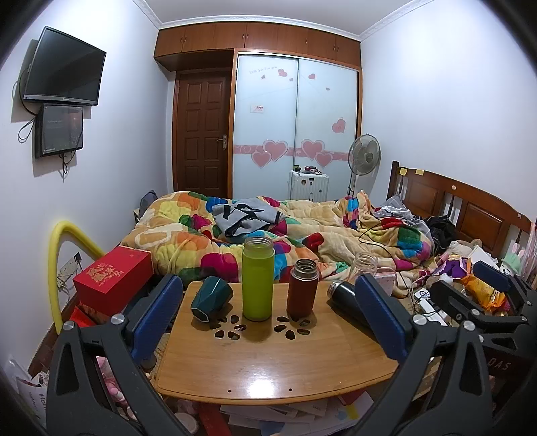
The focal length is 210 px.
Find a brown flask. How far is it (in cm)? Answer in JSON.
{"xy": [303, 288], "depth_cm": 39.6}
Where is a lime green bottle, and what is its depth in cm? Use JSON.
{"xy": [257, 280], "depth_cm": 37.4}
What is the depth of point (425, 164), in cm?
126.7
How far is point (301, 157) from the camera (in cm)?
233.8
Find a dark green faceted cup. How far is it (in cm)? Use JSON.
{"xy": [211, 298], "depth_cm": 38.9}
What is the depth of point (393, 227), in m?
0.881
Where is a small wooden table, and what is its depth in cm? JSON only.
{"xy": [269, 366], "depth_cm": 29.9}
